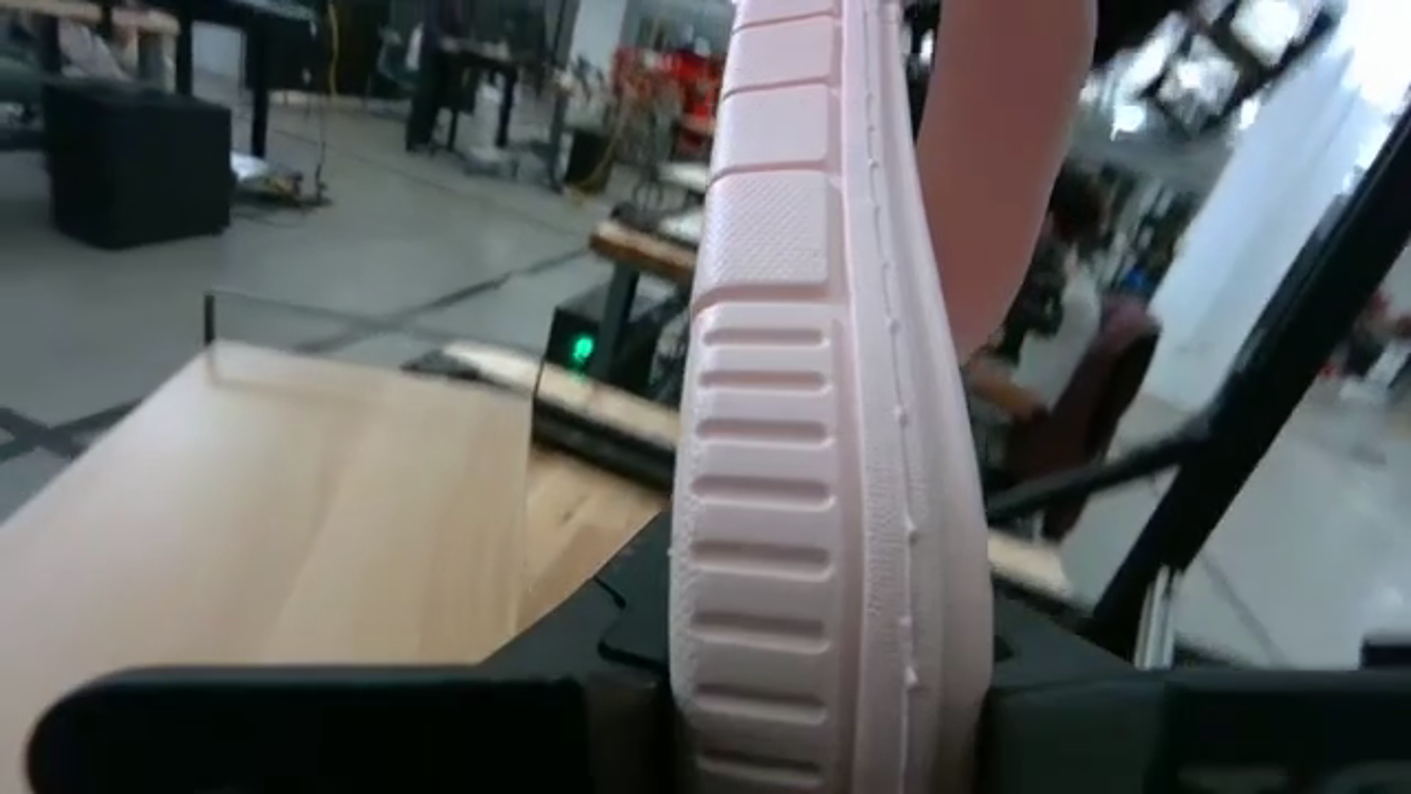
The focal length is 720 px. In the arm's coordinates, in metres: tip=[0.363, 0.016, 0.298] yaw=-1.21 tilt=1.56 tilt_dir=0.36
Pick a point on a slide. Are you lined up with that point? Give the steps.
Slide: pixel (805, 420)
Going straight down, the gripper lands: below the picture
Gap right in the picture: about -0.009 m
Gap up in the picture: about -0.036 m, after correcting for the viewing angle (in raw pixels, the point is above the landing spot)
Picture right, in the arm's axes = (cos(yaw), sin(yaw)) = (cos(-1.21), sin(-1.21)) = (0.353, -0.936)
Picture up, in the arm's axes = (-sin(yaw), cos(yaw)) = (0.936, 0.353)
Move = gap right * picture right + gap up * picture up = -0.009 * (0.353, -0.936) + (-0.036) * (0.936, 0.353) = (-0.037, -0.004) m
Target = tip + move = (0.363, 0.016) + (-0.037, -0.004) = (0.326, 0.012) m
Distance to move = sqrt((-0.037)^2 + (-0.004)^2) = 0.037 m
Lined up (within 0.02 m)? 0.037 >= 0.02, so no
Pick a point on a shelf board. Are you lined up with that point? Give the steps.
Shelf board: pixel (309, 497)
Going straight down, the gripper lands: below the picture
Gap right in the picture: about -0.166 m
Gap up in the picture: about 0.204 m
Picture right, in the arm's axes = (cos(yaw), sin(yaw)) = (cos(-1.21), sin(-1.21)) = (0.353, -0.936)
Picture up, in the arm's axes = (-sin(yaw), cos(yaw)) = (0.936, 0.353)
Move = gap right * picture right + gap up * picture up = -0.166 * (0.353, -0.936) + 0.204 * (0.936, 0.353) = (0.132, 0.227) m
Target = tip + move = (0.363, 0.016) + (0.132, 0.227) = (0.495, 0.243) m
Distance to move = sqrt(0.132^2 + 0.227^2) = 0.263 m
Lined up (within 0.02 m)? 0.263 >= 0.02, so no
